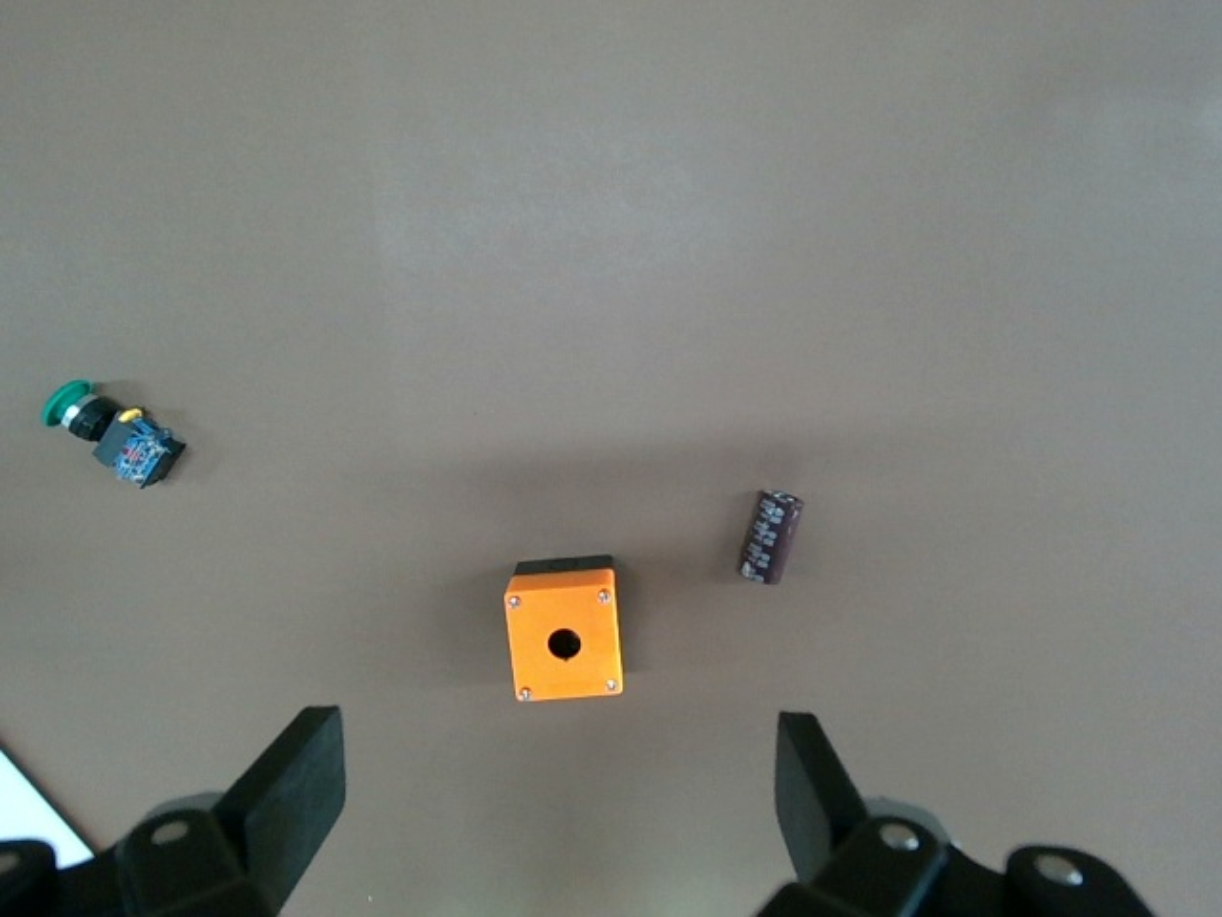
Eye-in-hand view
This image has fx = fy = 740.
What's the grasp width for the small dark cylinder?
Approx. 3.2 centimeters
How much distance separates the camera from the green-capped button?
Approx. 49.1 centimeters
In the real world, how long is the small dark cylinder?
Approx. 6.6 centimeters
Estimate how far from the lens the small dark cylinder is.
Approx. 51.0 centimeters
